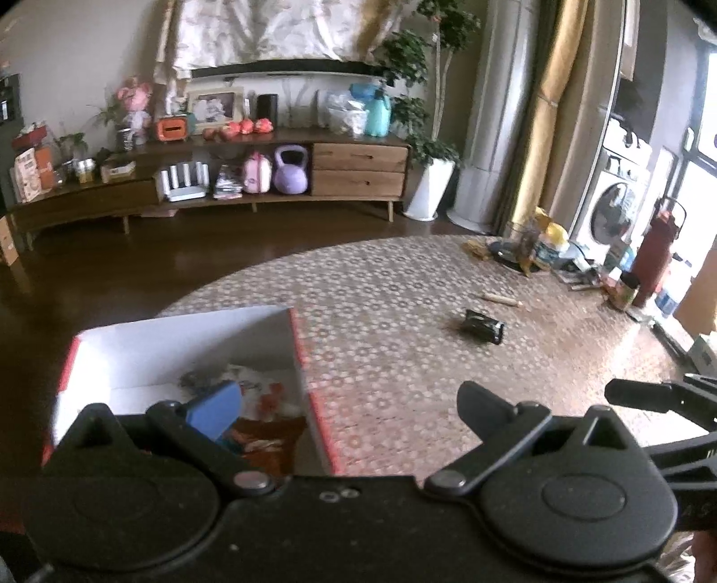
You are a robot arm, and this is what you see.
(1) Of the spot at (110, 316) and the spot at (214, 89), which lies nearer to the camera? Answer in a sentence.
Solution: Out of the spot at (110, 316) and the spot at (214, 89), closest to the camera is the spot at (110, 316).
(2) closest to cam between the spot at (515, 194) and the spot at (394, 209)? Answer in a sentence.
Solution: Between the spot at (394, 209) and the spot at (515, 194), the nearer to the camera turns out to be the spot at (515, 194).
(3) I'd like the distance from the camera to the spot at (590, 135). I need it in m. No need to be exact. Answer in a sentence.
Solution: The depth of the spot at (590, 135) is 1.2 m.
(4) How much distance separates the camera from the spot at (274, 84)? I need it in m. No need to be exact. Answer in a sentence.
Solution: The estimated depth of the spot at (274, 84) from the camera is 1.5 m.
